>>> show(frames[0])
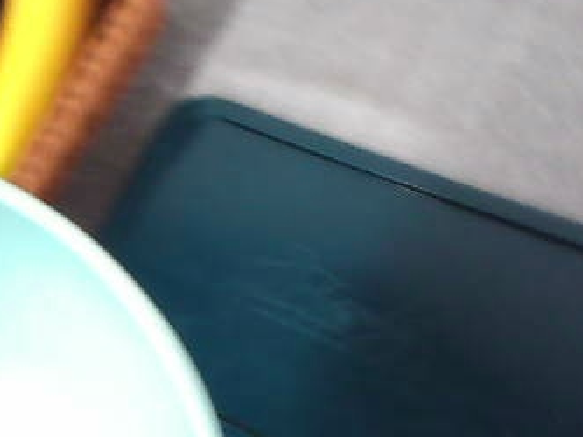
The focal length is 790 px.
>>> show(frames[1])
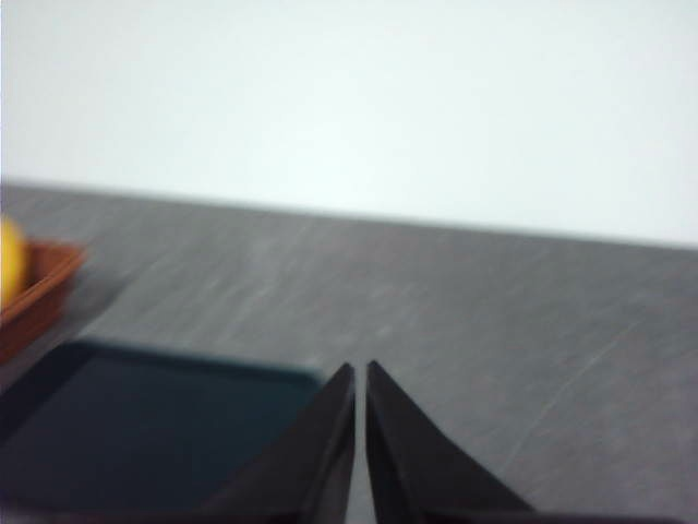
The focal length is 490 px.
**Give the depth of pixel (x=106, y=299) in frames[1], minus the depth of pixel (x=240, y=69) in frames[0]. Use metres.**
0.115 m

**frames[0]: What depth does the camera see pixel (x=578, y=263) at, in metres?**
about 0.369 m

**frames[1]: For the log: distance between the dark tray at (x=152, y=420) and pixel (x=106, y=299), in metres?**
about 0.211 m

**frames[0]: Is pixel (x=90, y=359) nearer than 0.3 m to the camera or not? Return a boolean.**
true

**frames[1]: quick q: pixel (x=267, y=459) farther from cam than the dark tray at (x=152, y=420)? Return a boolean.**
false

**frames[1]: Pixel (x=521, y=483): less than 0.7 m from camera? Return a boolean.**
true

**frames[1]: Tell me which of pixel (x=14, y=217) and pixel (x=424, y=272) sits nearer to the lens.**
pixel (x=424, y=272)

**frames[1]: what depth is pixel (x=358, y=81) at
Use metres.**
about 0.678 m

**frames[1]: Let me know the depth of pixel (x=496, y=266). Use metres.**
about 0.644 m

